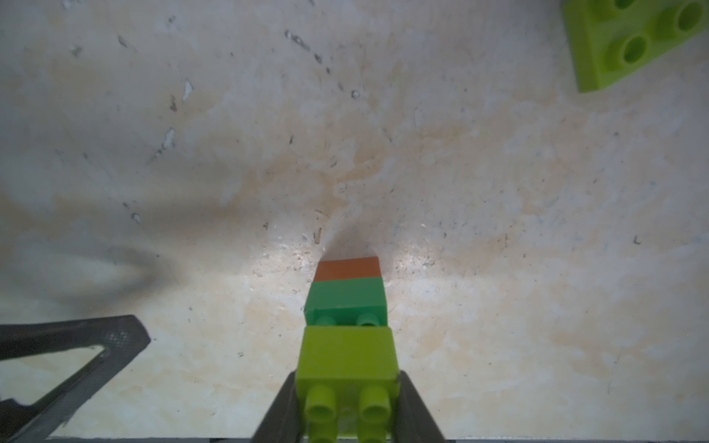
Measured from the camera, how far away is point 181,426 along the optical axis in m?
0.179

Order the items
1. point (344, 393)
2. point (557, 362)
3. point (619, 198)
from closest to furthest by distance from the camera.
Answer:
1. point (344, 393)
2. point (619, 198)
3. point (557, 362)

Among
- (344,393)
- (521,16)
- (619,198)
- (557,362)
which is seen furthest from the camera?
(557,362)

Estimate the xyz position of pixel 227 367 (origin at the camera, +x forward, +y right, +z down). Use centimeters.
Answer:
(15.8, -7.8, 7.9)

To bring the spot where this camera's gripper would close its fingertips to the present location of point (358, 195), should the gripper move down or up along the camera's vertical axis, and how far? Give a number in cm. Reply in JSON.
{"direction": "up", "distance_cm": 6.8}

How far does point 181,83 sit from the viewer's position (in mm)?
103

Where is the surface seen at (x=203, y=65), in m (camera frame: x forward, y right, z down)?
(0.101, -0.060, -0.064)

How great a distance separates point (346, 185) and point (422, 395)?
137 millimetres

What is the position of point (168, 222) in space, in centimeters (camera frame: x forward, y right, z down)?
(12.5, -9.1, -0.6)

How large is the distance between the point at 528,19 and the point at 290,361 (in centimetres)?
19.1

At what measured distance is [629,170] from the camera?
0.110 m

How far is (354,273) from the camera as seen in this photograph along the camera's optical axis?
0.112 meters

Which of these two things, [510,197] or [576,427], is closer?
[510,197]

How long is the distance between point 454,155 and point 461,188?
0.048 ft

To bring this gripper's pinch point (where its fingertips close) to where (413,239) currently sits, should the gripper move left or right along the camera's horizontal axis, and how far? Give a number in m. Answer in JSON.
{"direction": "right", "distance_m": 0.031}

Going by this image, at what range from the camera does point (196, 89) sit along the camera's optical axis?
104 millimetres

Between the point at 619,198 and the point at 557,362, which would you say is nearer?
the point at 619,198

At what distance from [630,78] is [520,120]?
0.041 meters

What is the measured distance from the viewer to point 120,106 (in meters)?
0.107

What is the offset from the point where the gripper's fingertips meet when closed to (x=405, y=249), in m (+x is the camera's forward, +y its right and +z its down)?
(0.031, 0.028, -0.044)

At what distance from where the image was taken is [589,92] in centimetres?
10.0

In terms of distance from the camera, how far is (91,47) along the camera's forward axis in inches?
3.93

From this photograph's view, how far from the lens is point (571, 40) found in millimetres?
93

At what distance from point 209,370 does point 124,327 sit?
0.068m

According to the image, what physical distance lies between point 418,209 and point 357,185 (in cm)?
3.1

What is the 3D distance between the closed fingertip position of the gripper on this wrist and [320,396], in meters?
0.032

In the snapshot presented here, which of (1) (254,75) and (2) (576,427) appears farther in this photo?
(2) (576,427)
